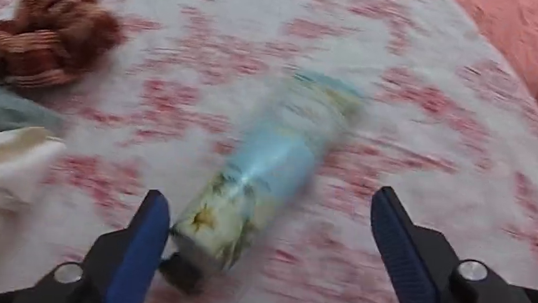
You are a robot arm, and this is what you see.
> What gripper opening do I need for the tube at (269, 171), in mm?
approx. 29 mm
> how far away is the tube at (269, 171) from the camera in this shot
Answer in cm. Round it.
approx. 13 cm
